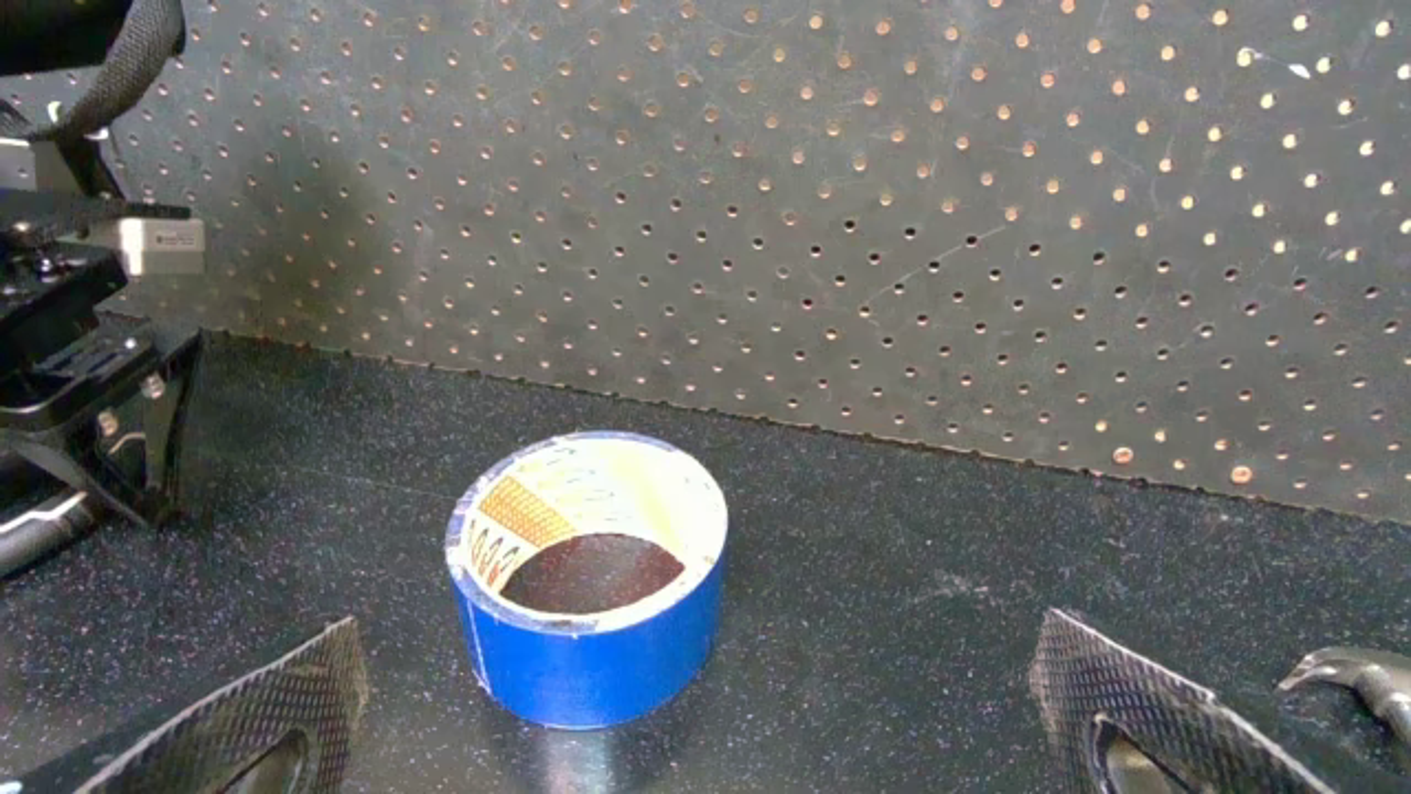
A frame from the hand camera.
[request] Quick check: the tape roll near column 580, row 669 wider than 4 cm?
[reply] yes
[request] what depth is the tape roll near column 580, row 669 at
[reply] ~8.2 in
